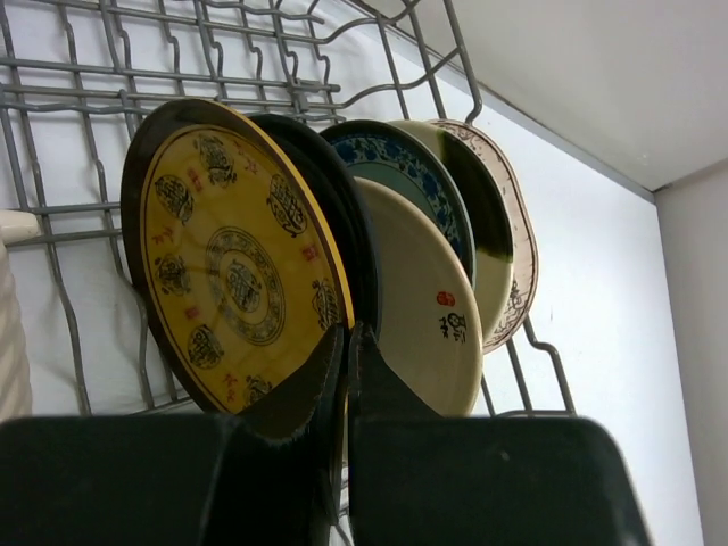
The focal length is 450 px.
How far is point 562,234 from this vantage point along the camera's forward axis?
50.0cm

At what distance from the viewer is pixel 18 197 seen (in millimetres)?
228

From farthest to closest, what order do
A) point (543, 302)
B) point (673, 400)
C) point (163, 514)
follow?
point (673, 400) > point (543, 302) > point (163, 514)

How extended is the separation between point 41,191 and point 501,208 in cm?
23.6

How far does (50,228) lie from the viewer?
234mm

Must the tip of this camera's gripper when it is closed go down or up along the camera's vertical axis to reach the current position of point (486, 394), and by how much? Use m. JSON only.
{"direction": "down", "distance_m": 0.080}

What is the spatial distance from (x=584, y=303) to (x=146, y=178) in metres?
0.454

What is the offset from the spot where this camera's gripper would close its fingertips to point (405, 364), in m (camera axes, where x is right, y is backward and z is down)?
(0.024, -0.061, 0.022)

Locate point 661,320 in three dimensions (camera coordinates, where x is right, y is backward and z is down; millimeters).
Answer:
(390, -588, 58)

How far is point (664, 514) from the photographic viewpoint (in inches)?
19.36

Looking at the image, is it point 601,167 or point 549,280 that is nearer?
point 549,280

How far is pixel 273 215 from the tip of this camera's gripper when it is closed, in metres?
0.056

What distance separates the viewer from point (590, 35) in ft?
1.430

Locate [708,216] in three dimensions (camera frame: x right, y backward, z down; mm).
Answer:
(487, -632, -85)

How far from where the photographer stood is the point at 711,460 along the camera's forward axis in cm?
56.7

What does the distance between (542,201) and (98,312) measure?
43.2 cm

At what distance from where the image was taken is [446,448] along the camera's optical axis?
32 millimetres

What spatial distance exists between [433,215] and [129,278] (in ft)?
0.563

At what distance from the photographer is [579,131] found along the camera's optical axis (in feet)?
1.871

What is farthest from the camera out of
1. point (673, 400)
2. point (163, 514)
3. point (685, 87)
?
point (673, 400)

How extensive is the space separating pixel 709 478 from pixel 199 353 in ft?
2.156

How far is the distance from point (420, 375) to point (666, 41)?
453mm

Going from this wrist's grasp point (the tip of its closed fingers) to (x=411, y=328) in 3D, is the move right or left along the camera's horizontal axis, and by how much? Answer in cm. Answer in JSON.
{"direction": "right", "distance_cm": 2.6}

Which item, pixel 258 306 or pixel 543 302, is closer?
pixel 258 306

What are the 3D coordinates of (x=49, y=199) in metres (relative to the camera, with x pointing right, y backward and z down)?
(-0.168, -0.236, -0.041)

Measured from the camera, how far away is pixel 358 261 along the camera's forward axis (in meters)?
0.169

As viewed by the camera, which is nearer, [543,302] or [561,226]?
[543,302]
